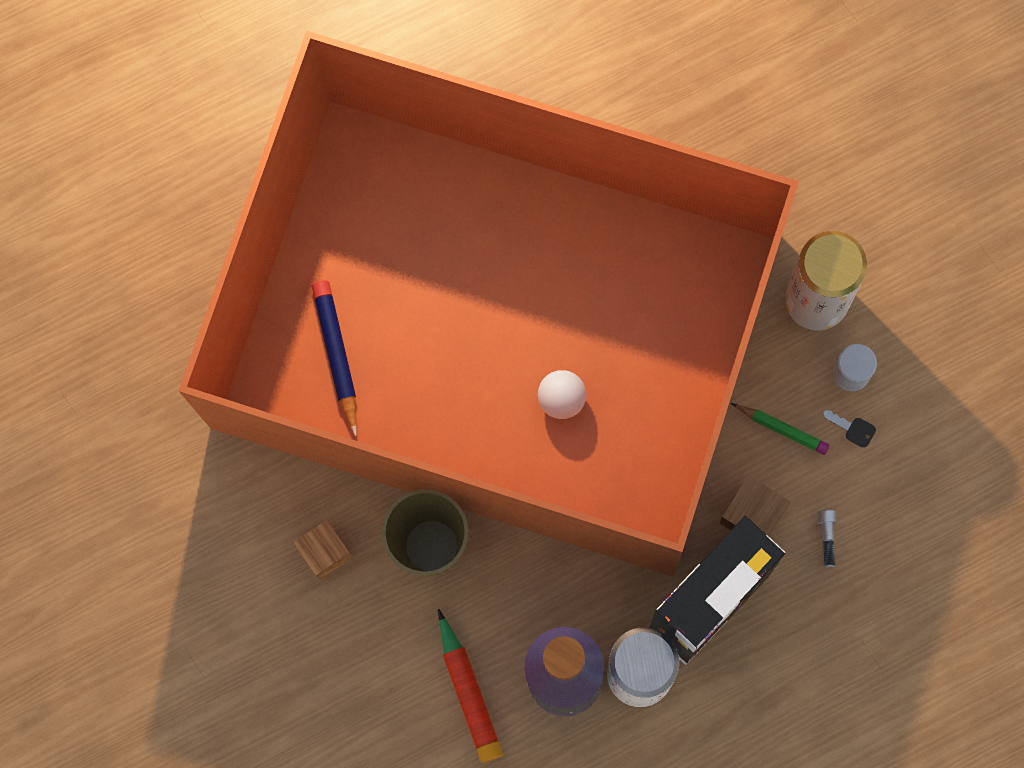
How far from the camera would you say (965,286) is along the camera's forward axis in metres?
2.06

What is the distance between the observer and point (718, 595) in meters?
1.85

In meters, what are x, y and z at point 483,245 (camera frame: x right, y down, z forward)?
(-0.024, -0.116, 2.069)

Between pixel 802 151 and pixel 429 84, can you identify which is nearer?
pixel 429 84

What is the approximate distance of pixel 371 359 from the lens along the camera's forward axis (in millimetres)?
2054

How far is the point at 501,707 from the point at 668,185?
17.45 inches

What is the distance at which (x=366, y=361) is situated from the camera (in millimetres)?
2053

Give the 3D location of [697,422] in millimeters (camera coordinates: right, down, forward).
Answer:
(152, 32, 2037)

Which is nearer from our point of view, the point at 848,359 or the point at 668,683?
the point at 668,683

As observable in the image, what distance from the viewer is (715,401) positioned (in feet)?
6.69

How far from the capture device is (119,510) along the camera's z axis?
2038 mm

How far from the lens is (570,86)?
209.6 centimetres

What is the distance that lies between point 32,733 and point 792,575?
2.063 ft

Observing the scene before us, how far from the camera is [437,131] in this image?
207.8 cm

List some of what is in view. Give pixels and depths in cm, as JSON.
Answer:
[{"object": "pencil", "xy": [784, 429], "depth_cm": 202.8}, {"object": "cylinder", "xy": [854, 367], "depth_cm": 200.0}]

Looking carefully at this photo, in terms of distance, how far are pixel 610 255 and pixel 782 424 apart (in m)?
0.20

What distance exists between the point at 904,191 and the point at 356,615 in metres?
0.58
